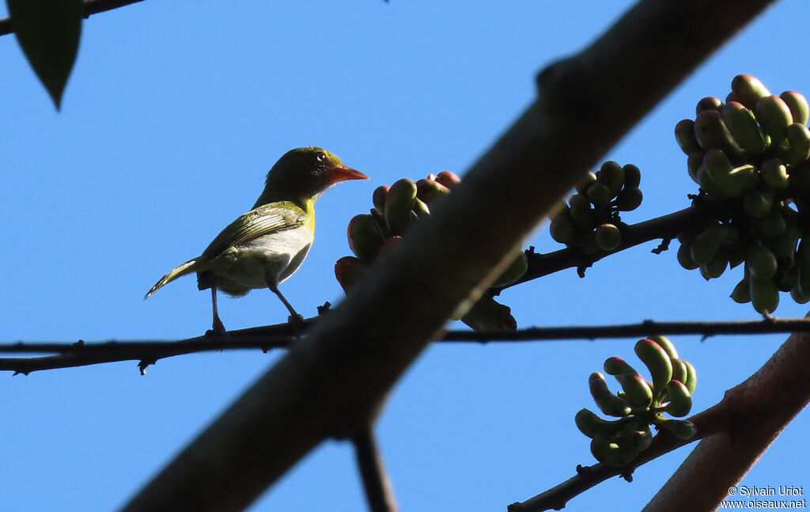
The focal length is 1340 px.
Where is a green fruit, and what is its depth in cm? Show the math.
Pixel: (598, 423)
Edges: (573, 419), (626, 426)
Span in pixels = √((626 − 573)² + (426 − 419)²) = 53 px
Physical span ≈ 2.5 cm
Distance from the camera = focal length × physical span / span in pixels = 1340 × 2.5 / 53 = 63.2 cm
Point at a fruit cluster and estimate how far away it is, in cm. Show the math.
Pixel: (393, 229)
Edges: (357, 214), (516, 323)
Span in pixels = √((516 − 357)² + (323 − 214)²) = 193 px
Physical span ≈ 9.4 cm
Distance from the camera = focal length × physical span / span in pixels = 1340 × 9.4 / 193 = 65.3 cm
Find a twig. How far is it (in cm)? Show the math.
Pixel: (627, 240)
Edges: (490, 292), (728, 206)
Span in pixels = √((728 − 490)² + (292 − 206)²) = 253 px
Physical span ≈ 12.1 cm
Distance from the camera = focal length × physical span / span in pixels = 1340 × 12.1 / 253 = 64.1 cm
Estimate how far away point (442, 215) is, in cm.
41.4
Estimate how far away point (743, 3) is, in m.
0.409
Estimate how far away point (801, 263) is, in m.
0.648
